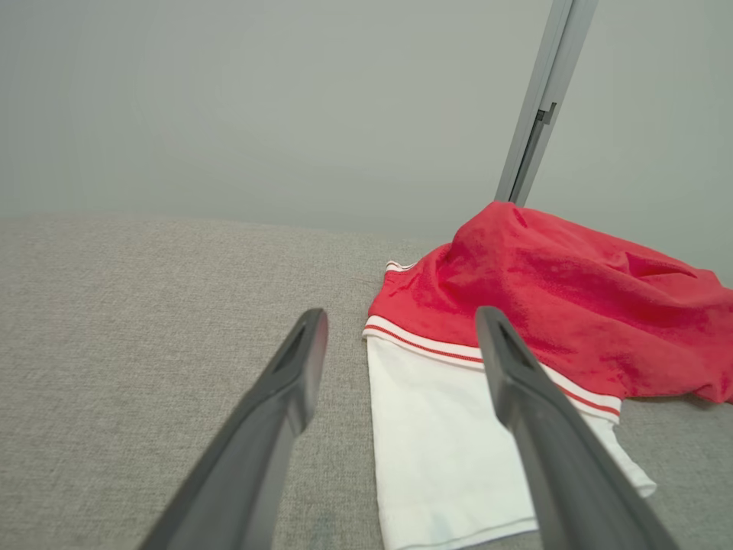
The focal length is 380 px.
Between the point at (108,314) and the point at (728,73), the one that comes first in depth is the point at (108,314).
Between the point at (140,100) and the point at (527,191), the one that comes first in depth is the point at (140,100).
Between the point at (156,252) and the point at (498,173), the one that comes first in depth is the point at (156,252).
